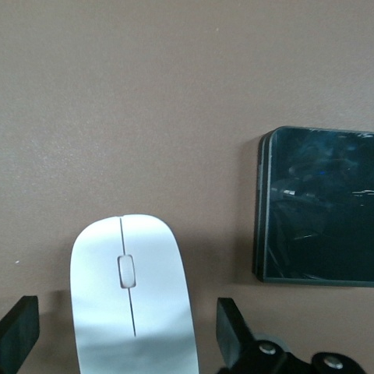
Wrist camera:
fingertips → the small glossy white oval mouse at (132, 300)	19 millimeters
